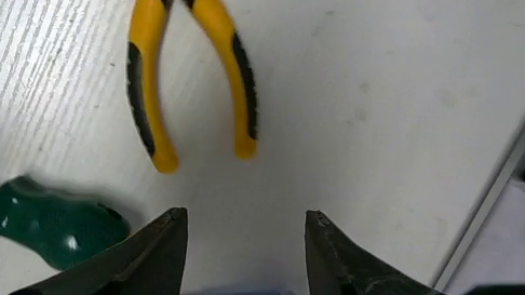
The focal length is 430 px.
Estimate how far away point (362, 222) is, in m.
0.25
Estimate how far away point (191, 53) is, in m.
0.20
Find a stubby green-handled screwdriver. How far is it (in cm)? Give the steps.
Location: (67, 227)
Endpoints: (11, 238), (32, 179)
Size in pixels = √((32 − 11)² + (238 − 179)²) = 63 px
True size ≈ 2.8 cm
Distance = focal length × true size ÷ size in pixels = 430 × 2.8 ÷ 63 = 19.1 cm
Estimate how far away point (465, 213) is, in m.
0.27
